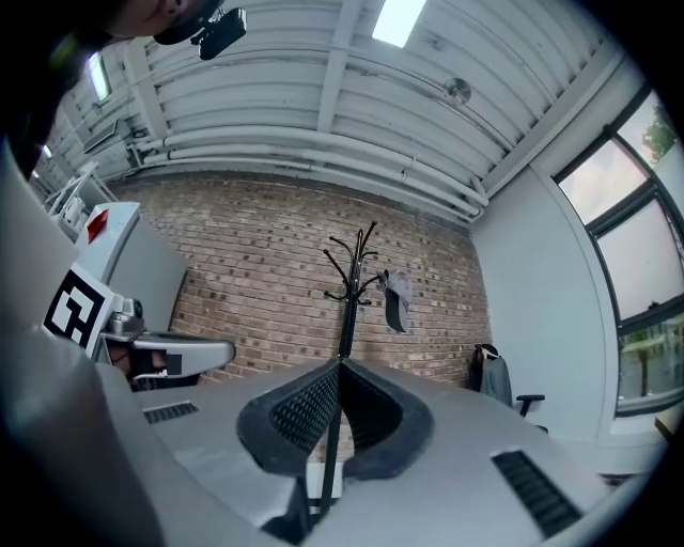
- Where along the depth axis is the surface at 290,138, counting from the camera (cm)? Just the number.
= 102.1
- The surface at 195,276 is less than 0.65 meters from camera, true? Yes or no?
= no
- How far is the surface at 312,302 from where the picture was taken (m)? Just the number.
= 1.002
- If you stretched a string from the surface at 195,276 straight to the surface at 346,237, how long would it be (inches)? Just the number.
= 44.9
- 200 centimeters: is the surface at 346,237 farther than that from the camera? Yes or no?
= no
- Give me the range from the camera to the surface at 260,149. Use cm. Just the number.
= 105.9
